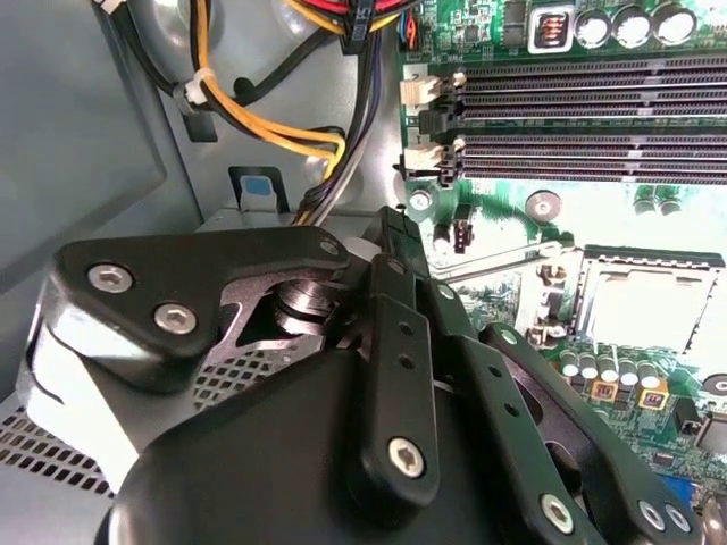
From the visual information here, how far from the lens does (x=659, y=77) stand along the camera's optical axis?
0.389 ft

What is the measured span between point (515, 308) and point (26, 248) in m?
0.18

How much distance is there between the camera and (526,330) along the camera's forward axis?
184 mm

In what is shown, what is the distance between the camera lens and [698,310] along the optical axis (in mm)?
155

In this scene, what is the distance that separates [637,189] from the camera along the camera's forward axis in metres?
0.14

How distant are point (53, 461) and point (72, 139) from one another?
105mm

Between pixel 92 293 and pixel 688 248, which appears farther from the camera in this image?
pixel 688 248

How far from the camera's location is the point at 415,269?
0.14 metres

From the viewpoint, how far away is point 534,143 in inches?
5.47

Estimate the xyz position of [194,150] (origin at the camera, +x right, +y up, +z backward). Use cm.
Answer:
(-7.5, 5.3, -20.0)

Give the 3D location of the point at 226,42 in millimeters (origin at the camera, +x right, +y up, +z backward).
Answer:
(-51, 85, -167)

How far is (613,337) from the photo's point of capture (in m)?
0.17

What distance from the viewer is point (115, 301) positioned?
0.07 meters

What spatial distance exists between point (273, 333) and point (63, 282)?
5.0 centimetres

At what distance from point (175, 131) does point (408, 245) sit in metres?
0.12

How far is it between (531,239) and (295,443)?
127mm

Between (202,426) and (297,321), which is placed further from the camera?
(297,321)

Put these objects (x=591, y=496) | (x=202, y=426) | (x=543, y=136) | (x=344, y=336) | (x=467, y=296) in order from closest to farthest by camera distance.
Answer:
(x=202, y=426) < (x=591, y=496) < (x=344, y=336) < (x=543, y=136) < (x=467, y=296)

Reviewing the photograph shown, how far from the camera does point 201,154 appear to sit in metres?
0.20

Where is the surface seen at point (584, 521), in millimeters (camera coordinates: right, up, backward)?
(34, -38, -68)

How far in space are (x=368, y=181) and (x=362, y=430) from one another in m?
0.13

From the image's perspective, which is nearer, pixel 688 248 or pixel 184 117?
pixel 688 248

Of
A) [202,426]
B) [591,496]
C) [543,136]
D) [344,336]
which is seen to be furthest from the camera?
[543,136]
